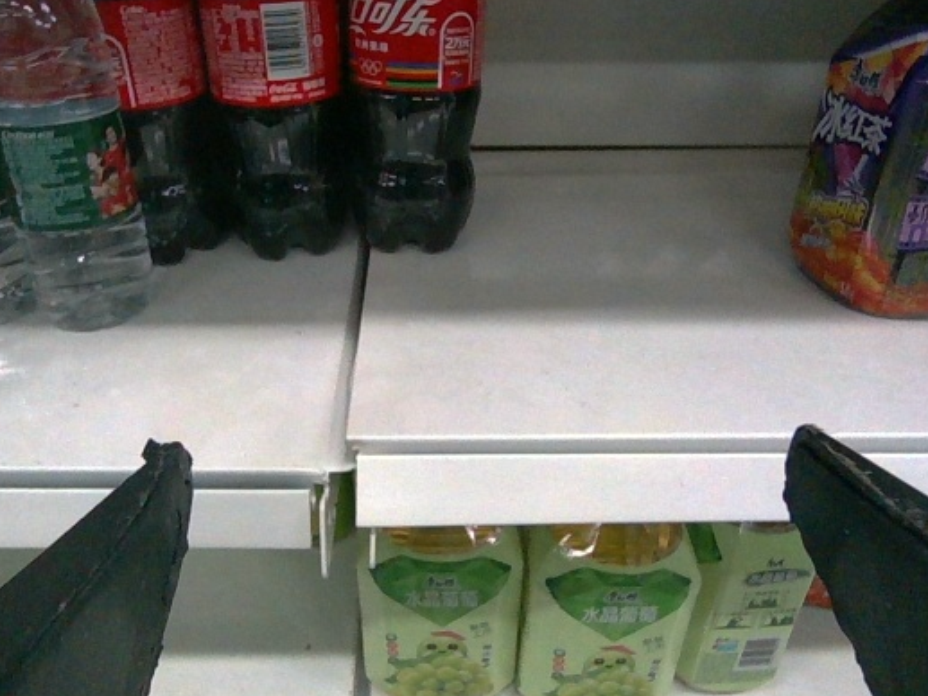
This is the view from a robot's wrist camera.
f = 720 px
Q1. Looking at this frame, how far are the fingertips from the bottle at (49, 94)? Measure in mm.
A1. 305 millimeters

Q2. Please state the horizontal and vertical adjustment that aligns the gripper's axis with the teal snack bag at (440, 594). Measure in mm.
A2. right: 1 millimeter; down: 240 millimeters

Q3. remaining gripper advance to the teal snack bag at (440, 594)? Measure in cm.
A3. 16.0 centimeters

